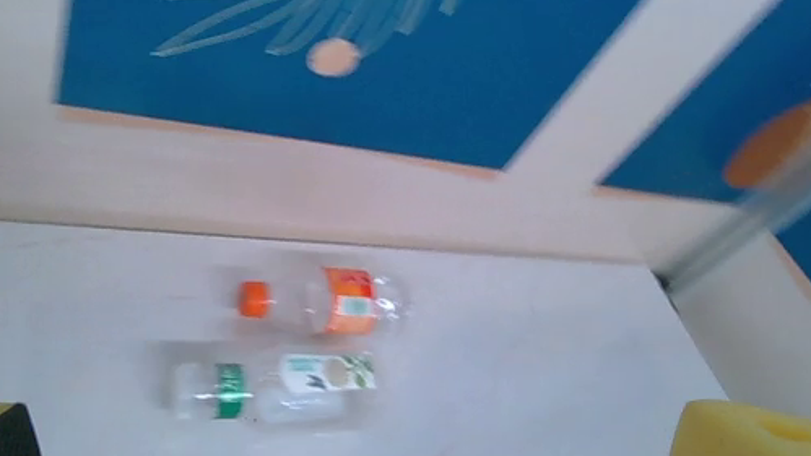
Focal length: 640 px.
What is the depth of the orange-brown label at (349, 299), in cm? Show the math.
True size ≈ 5.5 cm
Edges: (349, 269), (351, 332)
Apparent size = √((351 − 349)² + (332 − 269)²) = 63 px
Distance from the camera = focal length × true size ÷ apparent size = 640 × 5.5 ÷ 63 = 55.9 cm
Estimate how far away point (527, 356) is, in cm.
66.3
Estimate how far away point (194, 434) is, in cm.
47.4
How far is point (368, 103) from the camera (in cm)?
53.0
